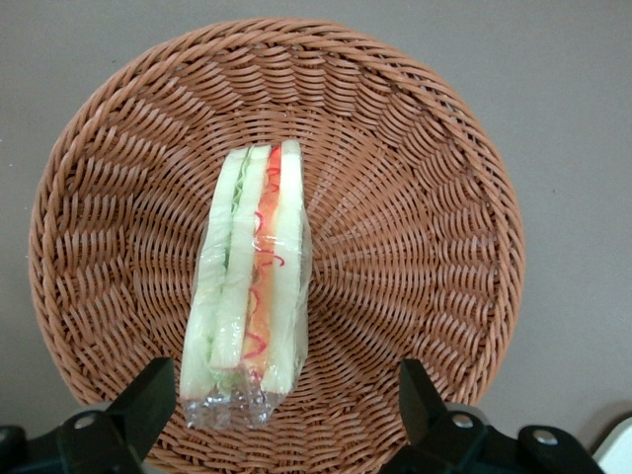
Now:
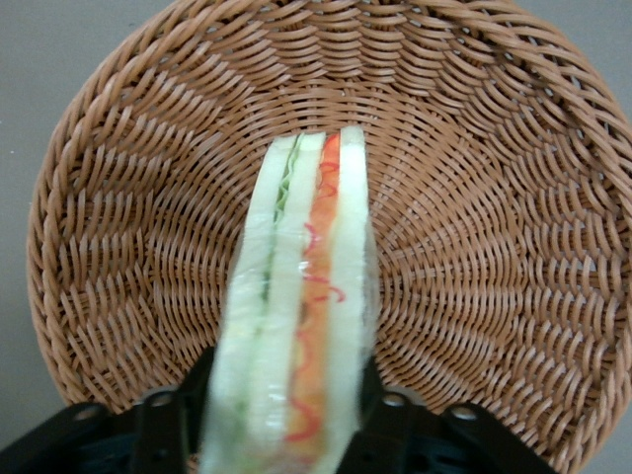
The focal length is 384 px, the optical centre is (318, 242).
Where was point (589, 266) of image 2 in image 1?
[475, 243]
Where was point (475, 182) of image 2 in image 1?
[391, 182]
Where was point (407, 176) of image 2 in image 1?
[337, 178]
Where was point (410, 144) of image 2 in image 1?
[338, 153]
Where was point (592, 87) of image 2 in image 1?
[459, 110]
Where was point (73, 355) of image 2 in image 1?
[66, 329]
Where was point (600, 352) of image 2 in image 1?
[486, 309]
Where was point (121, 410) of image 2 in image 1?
[107, 377]
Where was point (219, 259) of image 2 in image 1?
[189, 249]
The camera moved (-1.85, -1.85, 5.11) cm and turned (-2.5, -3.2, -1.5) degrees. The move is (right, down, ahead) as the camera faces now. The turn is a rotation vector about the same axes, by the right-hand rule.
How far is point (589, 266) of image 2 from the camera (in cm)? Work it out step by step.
In image 1: (475, 243)
Lens distortion: small
Without the rotation = (475, 243) rotated by (2.5, 3.2, 1.5) degrees = (501, 231)
Shift in x = 501 − 589 = -88 px
Pixels from centre = 501 − 318 = 183 px
Depth = (focal length × move right − pixels from centre × move ahead) / shift = (384 × (-1.85) − 183 × 5.11) / (-88) = (-710.4 − 935.13) / (-88) = -1645.53 / (-88) = 18.7 cm
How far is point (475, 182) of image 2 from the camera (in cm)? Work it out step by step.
In image 1: (391, 182)
Lens distortion: small
Without the rotation = (391, 182) rotated by (2.5, 3.2, 1.5) degrees = (416, 166)
Shift in x = 416 − 475 = -59 px
Pixels from centre = 416 − 318 = 98 px
Depth = (focal length × move right − pixels from centre × move ahead) / shift = (384 × (-1.85) − 98 × 5.11) / (-59) = (-710.4 − 500.78) / (-59) = -1211.18 / (-59) = 20.5 cm
